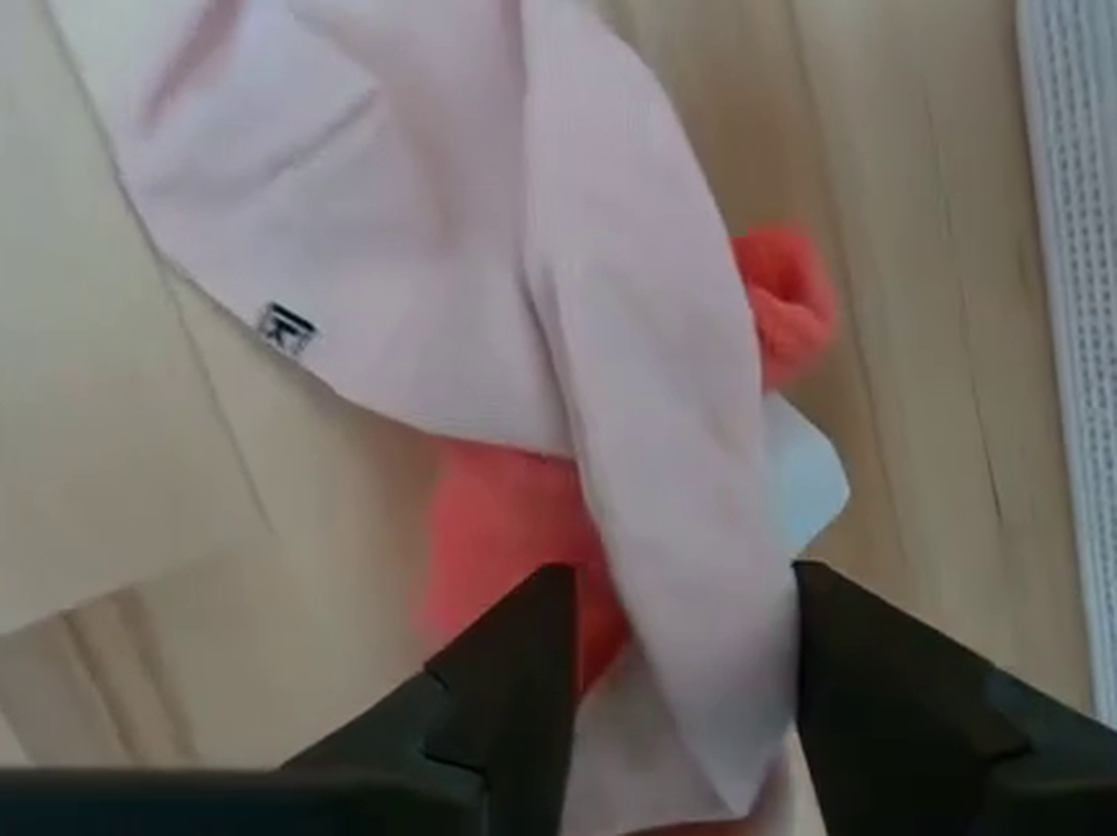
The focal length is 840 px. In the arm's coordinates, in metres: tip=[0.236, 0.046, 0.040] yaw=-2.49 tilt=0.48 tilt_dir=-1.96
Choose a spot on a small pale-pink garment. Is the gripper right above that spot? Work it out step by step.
Small pale-pink garment: at (530, 274)
Spot straight below the gripper: (675, 599)
Error right in the picture ~ -0.018 m
Error up in the picture ~ 0.042 m
Picture right, in the arm's axes = (cos(yaw), sin(yaw)) = (cos(-2.49), sin(-2.49)) = (-0.795, -0.606)
Picture up, in the arm's axes = (-sin(yaw), cos(yaw)) = (0.606, -0.795)
Move = error right * picture right + error up * picture up = -0.018 * (-0.795, -0.606) + 0.042 * (0.606, -0.795) = (0.040, -0.022) m
Goal = tip + move = (0.236, 0.046) + (0.040, -0.022) = (0.276, 0.024) m
Length of the move = sqrt(0.040**2 + (-0.022)**2) = 0.046 m
Lined up (within 0.02 m)? 0.046 >= 0.02, so no
